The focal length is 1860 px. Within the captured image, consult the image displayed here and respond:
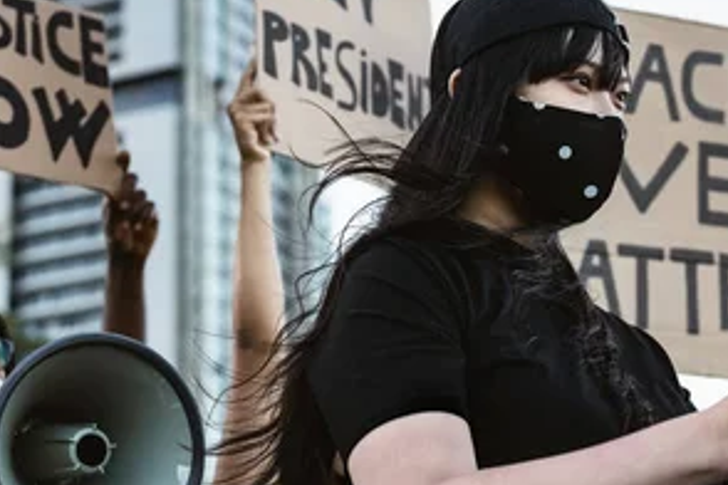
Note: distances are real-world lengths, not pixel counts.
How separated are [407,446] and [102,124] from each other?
2.54m

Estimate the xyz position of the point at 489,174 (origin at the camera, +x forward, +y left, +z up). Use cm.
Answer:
(225, -15, 8)

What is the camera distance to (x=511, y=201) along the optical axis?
2282 mm

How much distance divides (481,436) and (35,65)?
8.21ft

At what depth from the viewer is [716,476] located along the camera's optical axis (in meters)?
1.73

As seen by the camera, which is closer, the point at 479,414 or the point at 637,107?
the point at 479,414

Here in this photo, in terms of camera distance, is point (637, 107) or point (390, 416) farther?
point (637, 107)

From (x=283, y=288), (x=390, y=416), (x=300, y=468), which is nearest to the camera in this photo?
(x=390, y=416)

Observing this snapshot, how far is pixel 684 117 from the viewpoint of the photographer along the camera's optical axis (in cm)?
413

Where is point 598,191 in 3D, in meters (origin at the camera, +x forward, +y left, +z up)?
(2.22, -0.28, 0.06)

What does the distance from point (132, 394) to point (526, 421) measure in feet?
4.51

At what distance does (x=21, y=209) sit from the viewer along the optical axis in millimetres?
64565

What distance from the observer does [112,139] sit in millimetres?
4293

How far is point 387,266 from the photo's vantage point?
2.07 metres

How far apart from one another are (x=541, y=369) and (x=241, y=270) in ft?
5.16

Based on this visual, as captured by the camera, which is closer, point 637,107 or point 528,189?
point 528,189

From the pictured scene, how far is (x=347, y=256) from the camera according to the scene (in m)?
2.16

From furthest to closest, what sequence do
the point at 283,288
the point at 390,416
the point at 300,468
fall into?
1. the point at 283,288
2. the point at 300,468
3. the point at 390,416

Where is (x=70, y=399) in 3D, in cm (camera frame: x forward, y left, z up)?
(323, 51, -27)

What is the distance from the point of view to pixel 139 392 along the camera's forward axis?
3255 mm

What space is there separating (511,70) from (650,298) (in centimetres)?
171

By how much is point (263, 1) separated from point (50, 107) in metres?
0.60

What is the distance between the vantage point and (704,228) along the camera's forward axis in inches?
157
